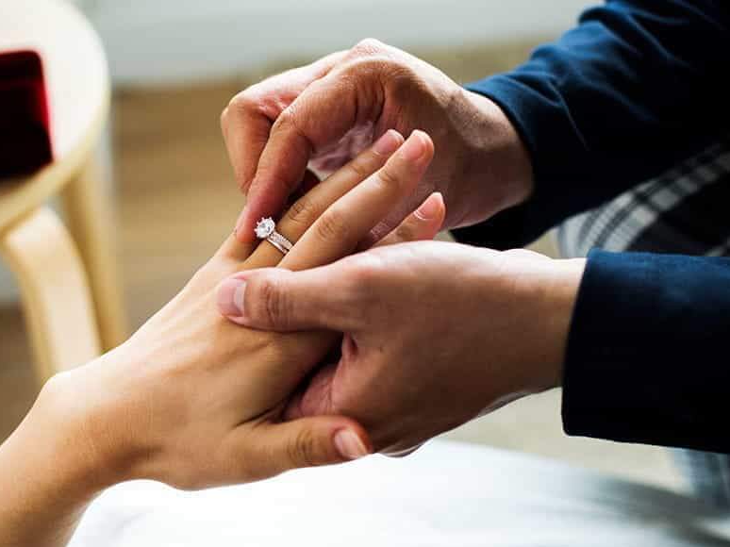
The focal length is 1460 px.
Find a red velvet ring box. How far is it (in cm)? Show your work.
Position in the image: (5, 115)
Edges: (4, 52), (6, 176)
Size in the image = sqrt((6 - 4)^2 + (176 - 52)^2) = 124 px
Real size ≈ 6.5 cm
Distance = focal length * real size / size in the image = 1460 * 6.5 / 124 = 76.5 cm
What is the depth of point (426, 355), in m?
0.586
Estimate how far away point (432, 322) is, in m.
0.582
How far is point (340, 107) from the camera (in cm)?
66.2
